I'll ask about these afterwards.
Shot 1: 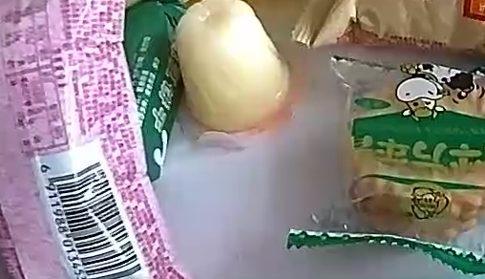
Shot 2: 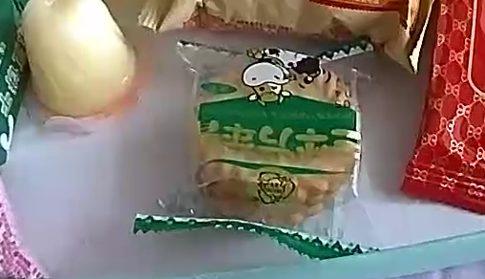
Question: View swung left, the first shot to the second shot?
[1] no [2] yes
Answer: 1

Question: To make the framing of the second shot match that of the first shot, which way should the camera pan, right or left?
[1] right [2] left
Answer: 2

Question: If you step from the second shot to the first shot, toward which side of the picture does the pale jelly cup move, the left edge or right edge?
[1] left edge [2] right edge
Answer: 2

